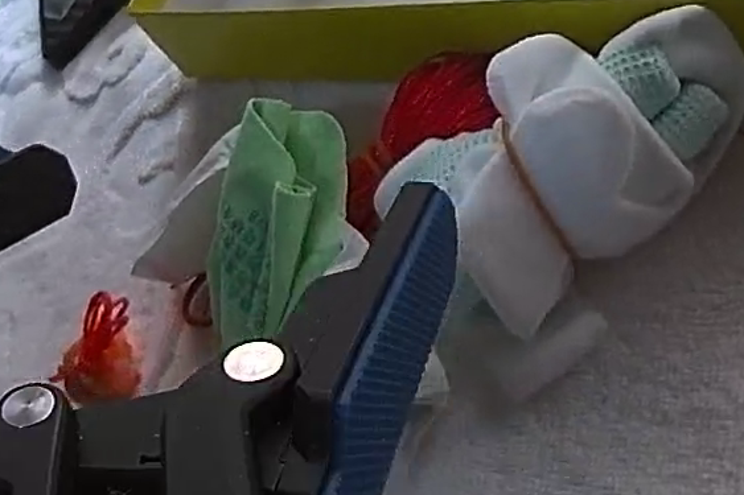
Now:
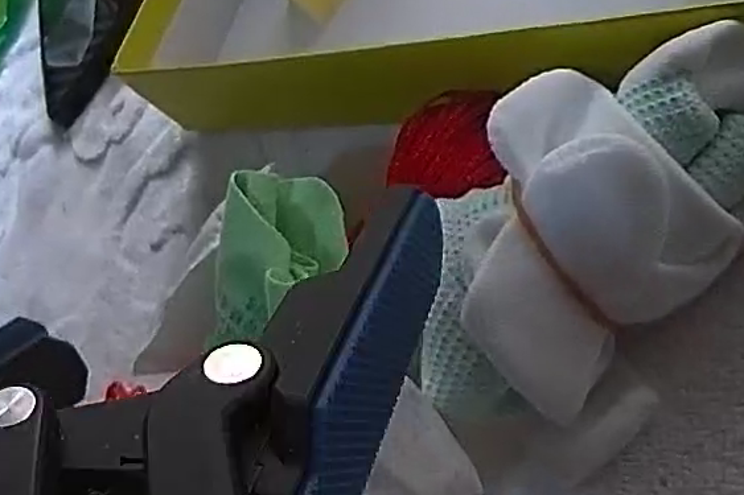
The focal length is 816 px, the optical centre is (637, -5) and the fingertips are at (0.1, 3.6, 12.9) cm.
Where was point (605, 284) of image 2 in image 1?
[574, 215]
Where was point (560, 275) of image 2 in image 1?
[537, 204]
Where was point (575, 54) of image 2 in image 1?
[561, 25]
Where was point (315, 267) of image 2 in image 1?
[314, 189]
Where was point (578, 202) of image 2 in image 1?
[559, 140]
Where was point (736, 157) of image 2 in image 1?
[692, 118]
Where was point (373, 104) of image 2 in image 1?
[372, 62]
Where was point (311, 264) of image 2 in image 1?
[309, 189]
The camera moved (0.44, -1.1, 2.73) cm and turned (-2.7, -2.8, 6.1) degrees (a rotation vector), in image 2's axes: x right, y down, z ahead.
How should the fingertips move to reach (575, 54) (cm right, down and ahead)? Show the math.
Same point in image 1: (561, 25)
Lens distortion: small
Corrected for the turn = (561, 25) rotated by (2.7, 2.8, -6.1) degrees = (603, -8)
Disparity in y = -8 - 54 = -62 px
Pixels from centre = -8 - (-5) = -3 px
Depth = (focal length * move down - pixels from centre * move ahead) / disparity = (816 * (-1.1) - (-3) * 2.73) / (-62) = (-897.6 - (-8.19)) / (-62) = -889.41 / (-62) = 14.3 cm
Right of the camera = (x - centre x) * depth / focal length = (575 - 637) * 14.3 / 816 = -1.1 cm
Down from the camera = (y - centre y) * depth / focal length = (54 - (-5)) * 14.3 / 816 = 1.0 cm
From the fingertips = (right, down, depth) - fingertips = (-1.1, 1.0, 14.3) - (0.1, 3.6, 12.9) = (-1.2, -2.6, 1.4) cm
Would closing now pinch that exact spot? no
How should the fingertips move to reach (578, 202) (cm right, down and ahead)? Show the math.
Same point in image 1: (559, 140)
Lens distortion: small
Corrected for the turn = (559, 140) rotated by (2.7, 2.8, -6.1) degrees = (613, 106)
Disparity in y = 106 - 202 = -96 px
Pixels from centre = 106 - (-5) = 111 px
Depth = (focal length * move down - pixels from centre * move ahead) / disparity = (816 * (-1.1) - 111 * 2.73) / (-96) = (-897.6 - 303.03) / (-96) = -1200.63 / (-96) = 12.5 cm
Right of the camera = (x - centre x) * depth / focal length = (578 - 637) * 12.5 / 816 = -0.9 cm
Down from the camera = (y - centre y) * depth / focal length = (202 - (-5)) * 12.5 / 816 = 3.2 cm
From the fingertips = (right, down, depth) - fingertips = (-0.9, 3.2, 12.5) - (0.1, 3.6, 12.9) = (-1.0, -0.4, -0.4) cm
Would closing now pinch that exact spot? yes
